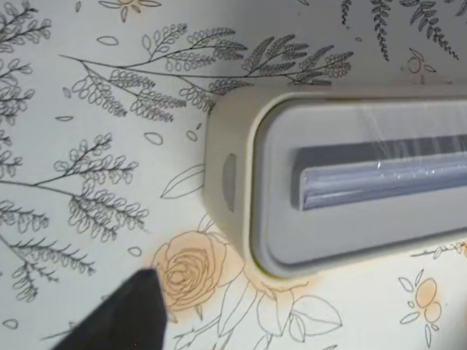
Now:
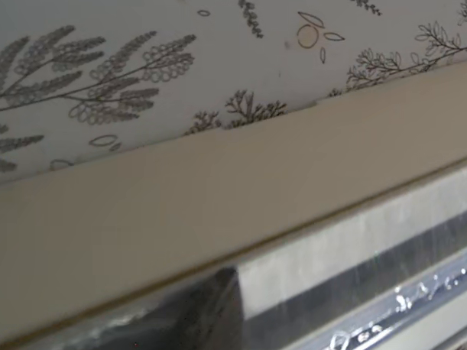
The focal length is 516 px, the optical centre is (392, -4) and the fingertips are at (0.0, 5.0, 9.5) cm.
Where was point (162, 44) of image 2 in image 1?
[335, 54]
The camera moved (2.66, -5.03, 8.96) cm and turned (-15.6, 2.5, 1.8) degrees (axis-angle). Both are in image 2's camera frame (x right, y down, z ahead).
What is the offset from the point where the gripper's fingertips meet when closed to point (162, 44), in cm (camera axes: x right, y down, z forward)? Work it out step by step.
In image 1: (335, 54)
Lens distortion: small
Without the rotation = (335, 54) rotated by (15.6, -2.5, -1.8) degrees = (311, -85)
Shift in x = 311 - 162 = 149 px
Pixels from centre = 311 - 392 = -81 px
Depth = (focal length × move right - pixels from centre × move ahead) / shift = (516 × 2.66 - (-81) × 8.96) / 149 = (1372.56 - (-725.76)) / 149 = 2098.32 / 149 = 14.1 cm
Right of the camera = (x - centre x) × depth / focal length = (162 - 392) × 14.1 / 516 = -6.3 cm
Down from the camera = (y - centre y) × depth / focal length = (44 - (-4)) × 14.1 / 516 = 1.3 cm
From the fingertips = (right, down, depth) - fingertips = (-6.3, 1.3, 14.1) - (0.0, 5.0, 9.5) = (-6.3, -3.7, 4.6) cm
Between the fingers? no
